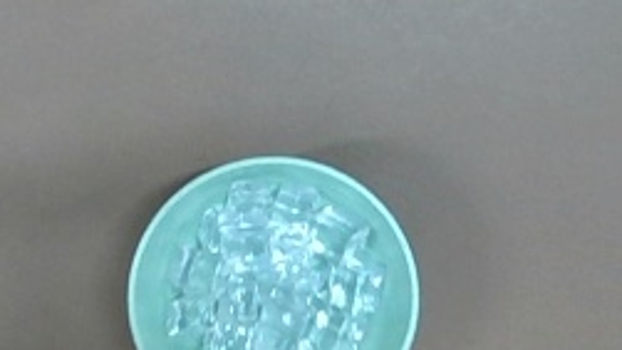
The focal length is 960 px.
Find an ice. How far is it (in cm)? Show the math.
Pixel: (271, 296)
Edge pixels: (197, 239), (367, 325)
Size in pixels = √((367 - 197)² + (325 - 239)²) = 191 px
Real size ≈ 9.3 cm
Distance from the camera = focal length · real size / size in pixels = 960 · 9.3 / 191 = 46.7 cm
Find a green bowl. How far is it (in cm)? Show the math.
Pixel: (154, 338)
Edge pixels: (127, 299), (420, 299)
Size in pixels = 420 - 127 = 293 px
Real size ≈ 13.5 cm
Distance from the camera = focal length · real size / size in pixels = 960 · 13.5 / 293 = 44.2 cm
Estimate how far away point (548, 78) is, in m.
0.482
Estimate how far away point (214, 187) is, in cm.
44.8
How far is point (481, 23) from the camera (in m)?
0.476
